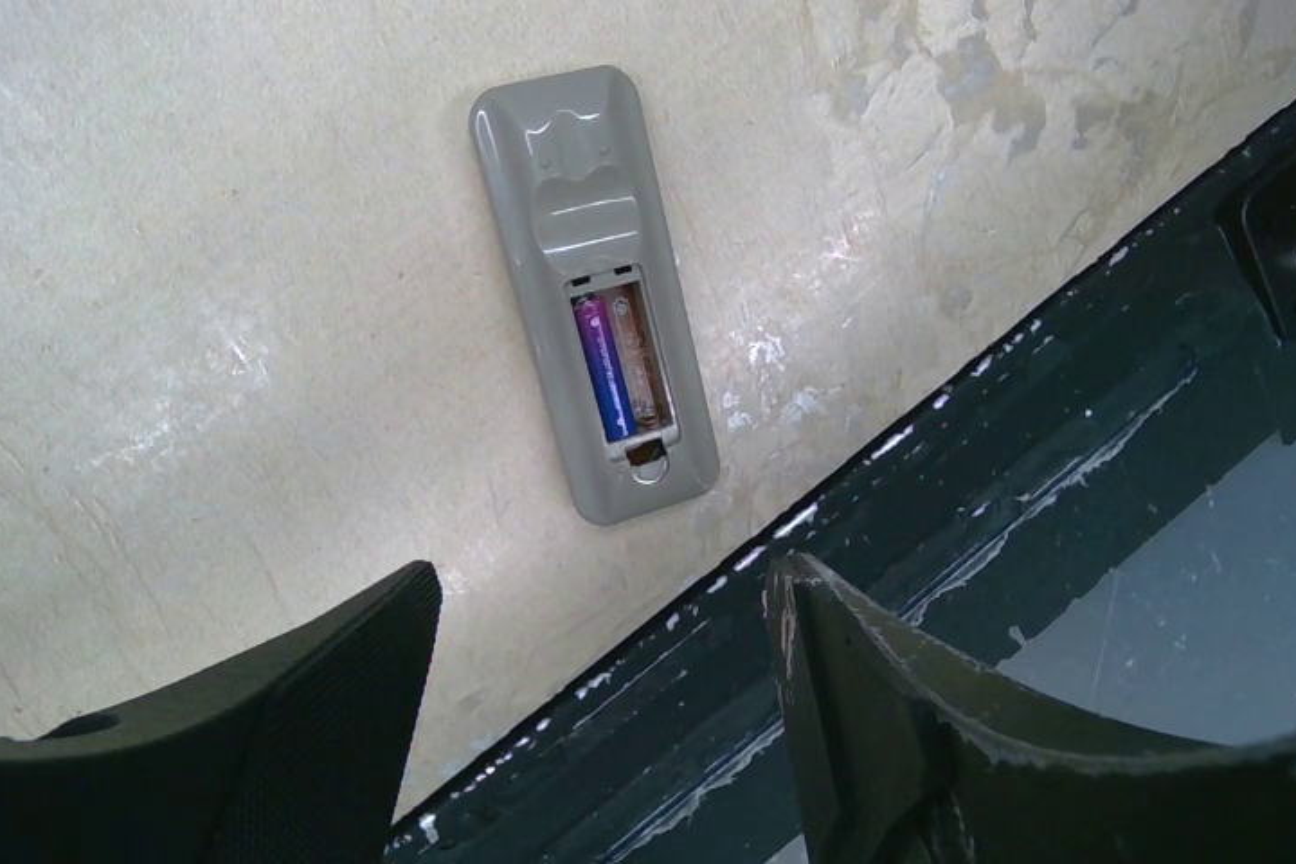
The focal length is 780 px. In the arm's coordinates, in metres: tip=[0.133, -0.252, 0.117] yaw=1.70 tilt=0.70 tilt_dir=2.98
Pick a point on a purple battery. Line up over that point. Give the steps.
Purple battery: pixel (602, 360)
Going straight down, the gripper lands at: (547, 454)
Gap right in the image: about 0.014 m
Gap up in the image: about 0.031 m
Image right, in the arm's axes = (cos(yaw), sin(yaw)) = (cos(1.70), sin(1.70)) = (-0.129, 0.992)
Image up, in the arm's axes = (-sin(yaw), cos(yaw)) = (-0.992, -0.129)
Move = gap right * image right + gap up * image up = 0.014 * (-0.129, 0.992) + 0.031 * (-0.992, -0.129) = (-0.033, 0.010) m
Goal = tip + move = (0.133, -0.252) + (-0.033, 0.010) = (0.100, -0.242) m
Distance to move = sqrt((-0.033)^2 + 0.010^2) = 0.034 m
Lined up before moving (within 0.02 m)? 0.034 >= 0.02, so no
